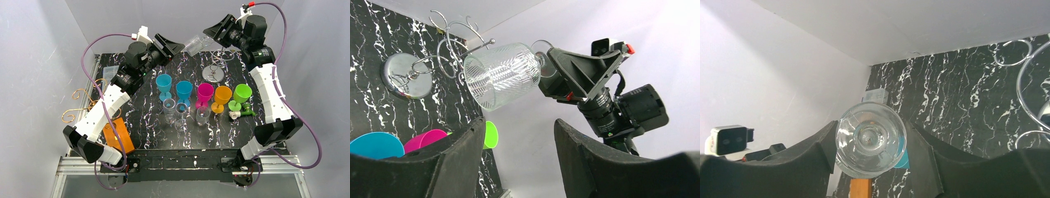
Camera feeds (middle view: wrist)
Given the spot at pixel (x=497, y=157) and the rack at pixel (x=406, y=76), return the one closer to the camera. Tell me briefly.
Answer:
The rack at pixel (x=406, y=76).
Which of these is closer to the viewer: the spot at pixel (x=371, y=93) or the spot at pixel (x=513, y=76)? Answer in a sentence.
Answer:
Pretty sure it's the spot at pixel (x=513, y=76).
Check whether the spot at pixel (x=504, y=63) lies at a greater depth than the spot at pixel (x=419, y=132). (yes/no)
Answer:
No
Pick the nearer of the spot at pixel (x=623, y=132) and the spot at pixel (x=590, y=144). Tell me briefly.
Answer:
The spot at pixel (x=590, y=144), I think.
In the actual world, the rack at pixel (x=406, y=76) is how far from the spot at pixel (x=623, y=132)? Tell me briefly.
Answer:
Somewhere around 56.4 centimetres.
